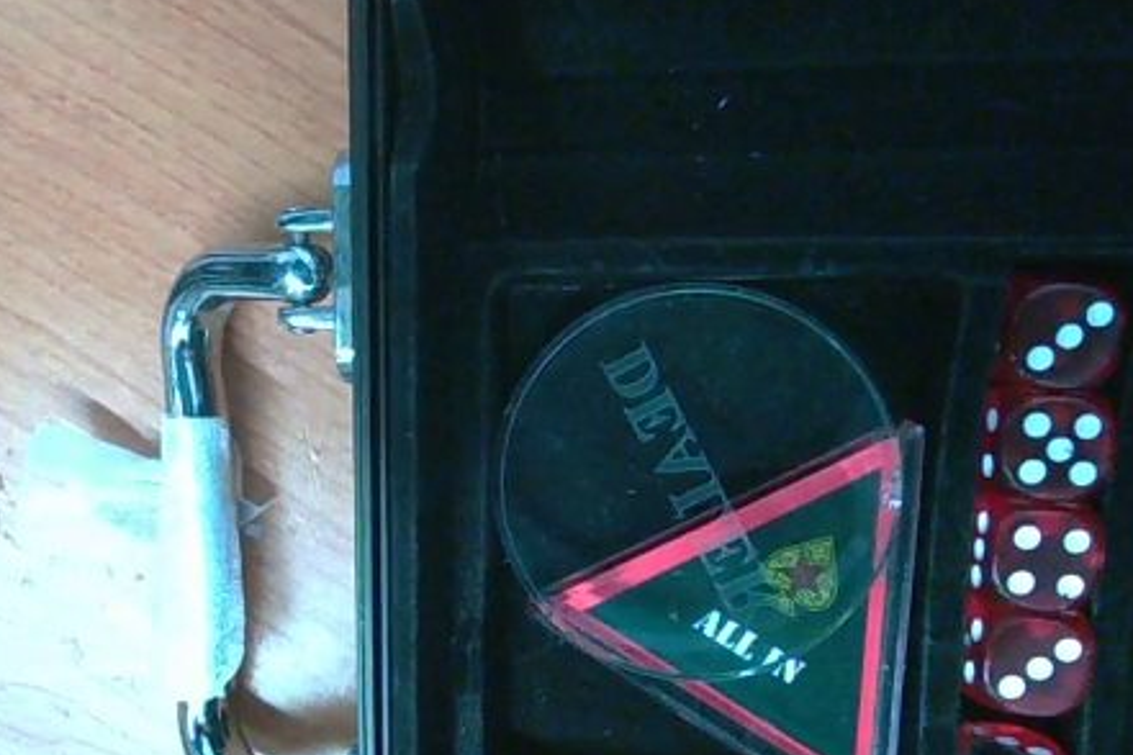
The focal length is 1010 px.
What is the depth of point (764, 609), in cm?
16.2
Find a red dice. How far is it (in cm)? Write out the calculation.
Position in the image: (1064, 337)
Opposite edges: (1064, 283), (1064, 389)
Size in the image = 389 - 283 = 106 px
Real size ≈ 1.5 cm
Distance from the camera = focal length · real size / size in the image = 1010 · 1.5 / 106 = 14.3 cm
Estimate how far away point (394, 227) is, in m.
0.137
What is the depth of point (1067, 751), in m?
0.156
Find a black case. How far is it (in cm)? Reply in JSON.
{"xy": [831, 68], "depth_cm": 15.5}
